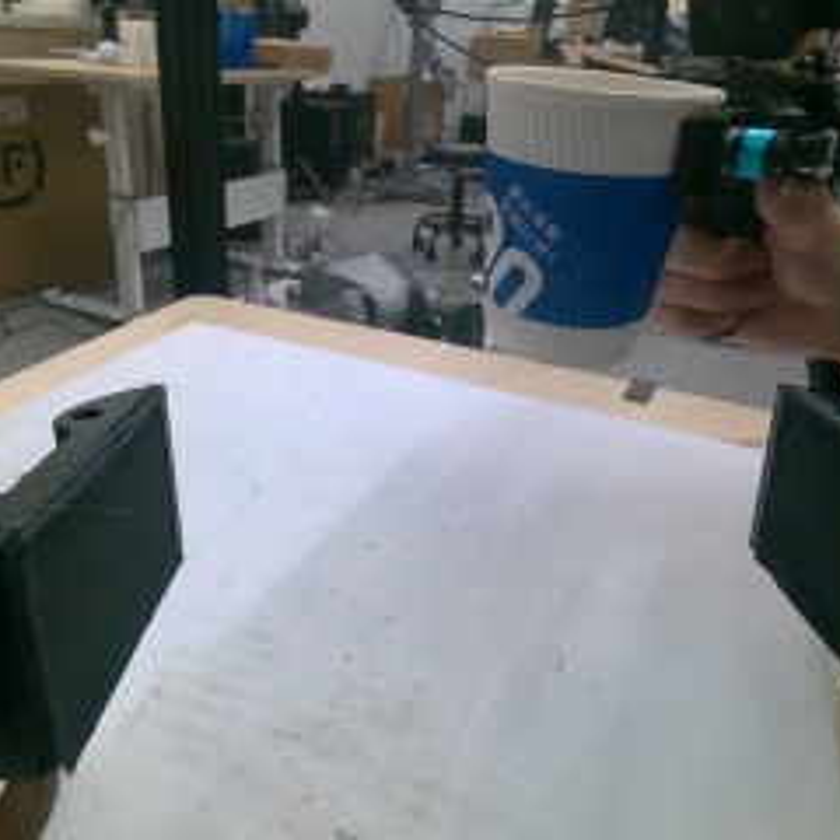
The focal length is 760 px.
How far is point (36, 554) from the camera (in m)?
0.06
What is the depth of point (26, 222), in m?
2.46
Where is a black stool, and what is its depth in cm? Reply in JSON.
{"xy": [456, 155], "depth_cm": 307.9}
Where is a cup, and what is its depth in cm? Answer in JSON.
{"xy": [582, 124], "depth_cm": 22.2}
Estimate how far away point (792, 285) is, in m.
0.32
